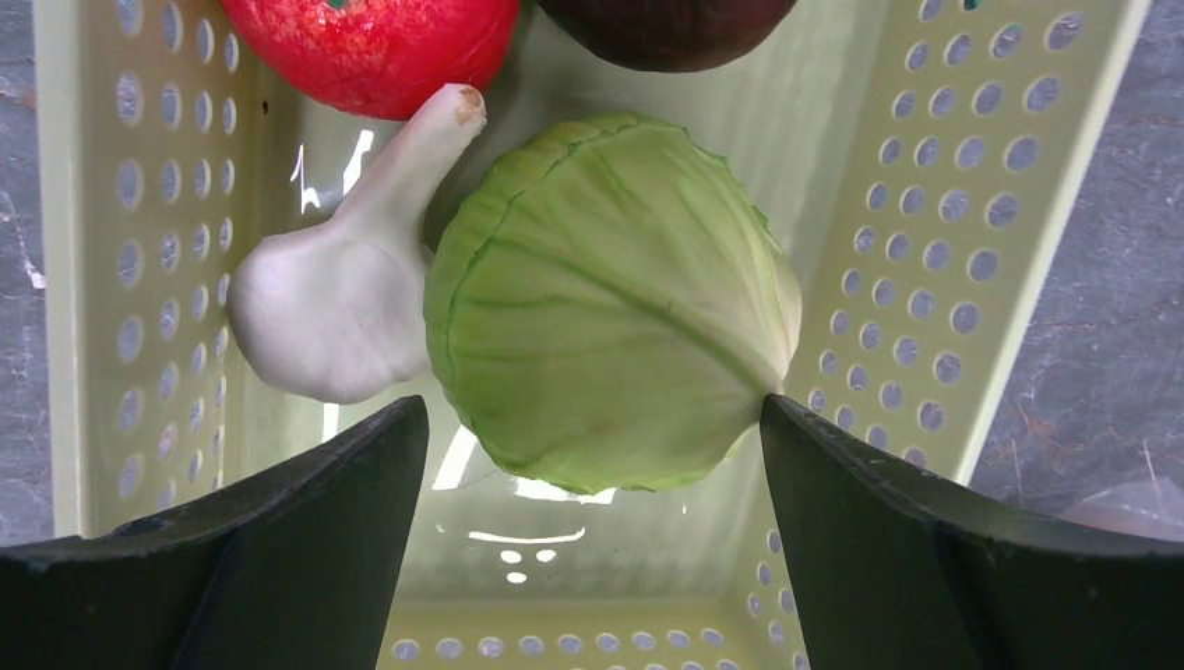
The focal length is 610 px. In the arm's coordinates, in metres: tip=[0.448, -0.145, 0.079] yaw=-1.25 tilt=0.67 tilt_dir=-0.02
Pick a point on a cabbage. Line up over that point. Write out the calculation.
Cabbage: pixel (615, 296)
Spot straight below the gripper: (593, 411)
Error right in the picture ≈ 0.001 m
Error up in the picture ≈ 0.032 m
Picture right, in the arm's axes = (cos(yaw), sin(yaw)) = (cos(-1.25), sin(-1.25)) = (0.315, -0.949)
Picture up, in the arm's axes = (-sin(yaw), cos(yaw)) = (0.949, 0.315)
Move = error right × picture right + error up × picture up = 0.001 × (0.315, -0.949) + 0.032 × (0.949, 0.315) = (0.031, 0.009) m
Goal = tip + move = (0.448, -0.145) + (0.031, 0.009) = (0.479, -0.136) m
Length of the move = √(0.031² + 0.009²) = 0.032 m
Lined up before the move (within 0.02 m)? 0.032 ≥ 0.02, so no
